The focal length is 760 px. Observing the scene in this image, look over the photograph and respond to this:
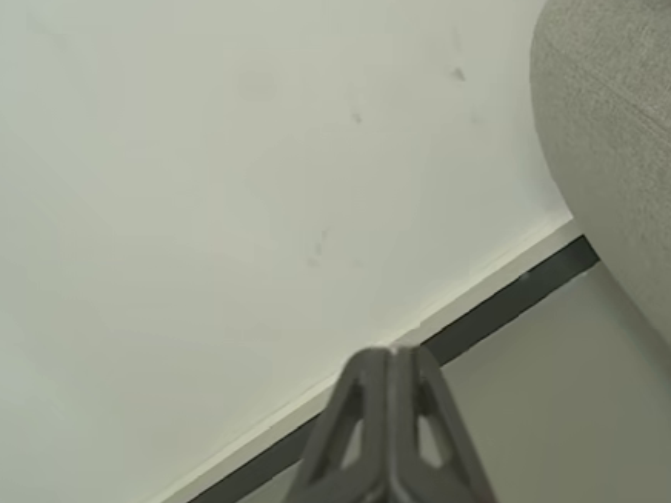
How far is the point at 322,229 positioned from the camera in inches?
27.79

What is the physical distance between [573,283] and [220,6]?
1.380 ft

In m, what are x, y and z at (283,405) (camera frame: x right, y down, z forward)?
(-0.054, 0.166, 0.802)

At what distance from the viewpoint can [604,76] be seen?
1.275 ft

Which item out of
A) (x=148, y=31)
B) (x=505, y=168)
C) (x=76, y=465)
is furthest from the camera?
(x=76, y=465)

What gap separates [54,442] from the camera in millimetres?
795

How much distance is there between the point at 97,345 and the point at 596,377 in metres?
0.478

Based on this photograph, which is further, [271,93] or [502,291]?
[502,291]

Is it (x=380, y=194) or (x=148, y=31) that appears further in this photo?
(x=380, y=194)

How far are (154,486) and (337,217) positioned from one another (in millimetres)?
386

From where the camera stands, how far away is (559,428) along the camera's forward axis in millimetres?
648

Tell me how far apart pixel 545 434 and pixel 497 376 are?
100 millimetres

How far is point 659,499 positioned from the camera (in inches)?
21.34

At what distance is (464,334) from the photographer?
770mm

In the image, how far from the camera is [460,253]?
73.1 centimetres

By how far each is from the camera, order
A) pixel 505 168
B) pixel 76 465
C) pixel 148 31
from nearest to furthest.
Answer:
pixel 148 31 < pixel 505 168 < pixel 76 465

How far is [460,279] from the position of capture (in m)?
0.744

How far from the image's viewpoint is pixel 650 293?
0.405 meters

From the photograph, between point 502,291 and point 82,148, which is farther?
point 502,291

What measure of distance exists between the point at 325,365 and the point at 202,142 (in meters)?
0.260

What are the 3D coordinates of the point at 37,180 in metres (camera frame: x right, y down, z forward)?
(-0.245, -0.056, 0.664)

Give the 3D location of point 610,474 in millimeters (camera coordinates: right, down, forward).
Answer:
(230, 186, 585)

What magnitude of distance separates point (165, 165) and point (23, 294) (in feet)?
0.605
